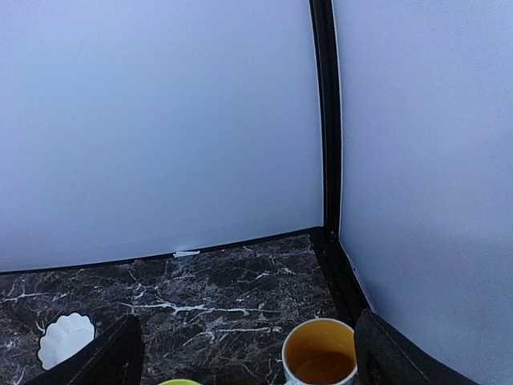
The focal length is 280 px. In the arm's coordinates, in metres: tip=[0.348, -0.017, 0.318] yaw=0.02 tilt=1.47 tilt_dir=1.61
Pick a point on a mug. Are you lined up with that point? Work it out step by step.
Mug: pixel (317, 350)
Where the gripper would land, going straight down: below the image
Error right in the image ≈ 0.054 m
Error up in the image ≈ 0.114 m
Image right, in the arm's axes = (cos(yaw), sin(yaw)) = (cos(0.02), sin(0.02)) = (1.000, 0.020)
Image up, in the arm's axes = (-sin(yaw), cos(yaw)) = (-0.020, 1.000)
Move = error right * image right + error up * image up = 0.054 * (1.000, 0.020) + 0.114 * (-0.020, 1.000) = (0.052, 0.115) m
New position = tip + move = (0.348, -0.017) + (0.052, 0.115) = (0.400, 0.098) m
Length of the move = sqrt(0.052^2 + 0.115^2) = 0.126 m
Lined up (within 0.02 m)? 0.126 >= 0.02, so no
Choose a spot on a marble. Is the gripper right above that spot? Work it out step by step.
Marble: pixel (218, 312)
Where the gripper would land, going straight down: below the image
Error right in the image ≈ -0.101 m
Error up in the image ≈ 0.226 m
Image right, in the arm's axes = (cos(yaw), sin(yaw)) = (cos(0.02), sin(0.02)) = (1.000, 0.020)
Image up, in the arm's axes = (-sin(yaw), cos(yaw)) = (-0.020, 1.000)
Move = error right * image right + error up * image up = -0.101 * (1.000, 0.020) + 0.226 * (-0.020, 1.000) = (-0.106, 0.224) m
New position = tip + move = (0.348, -0.017) + (-0.106, 0.224) = (0.242, 0.207) m
Length of the move = sqrt((-0.106)^2 + 0.224^2) = 0.248 m
Lined up (within 0.02 m)? 0.248 >= 0.02, so no
